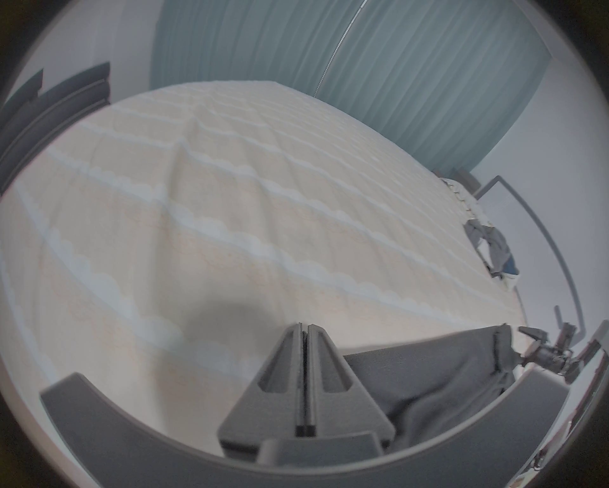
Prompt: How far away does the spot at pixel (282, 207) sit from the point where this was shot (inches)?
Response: It's roughly 5.9 in from the lens.

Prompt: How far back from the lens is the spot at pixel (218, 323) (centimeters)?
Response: Looks like 8.1 cm.

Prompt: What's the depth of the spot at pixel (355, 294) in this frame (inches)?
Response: The spot at pixel (355, 294) sits about 5.1 in away.

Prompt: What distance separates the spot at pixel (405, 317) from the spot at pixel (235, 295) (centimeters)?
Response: roughly 15.2 cm

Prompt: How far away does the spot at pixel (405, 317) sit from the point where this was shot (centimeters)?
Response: Approximately 13.6 cm.

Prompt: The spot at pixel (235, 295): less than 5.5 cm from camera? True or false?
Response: False.

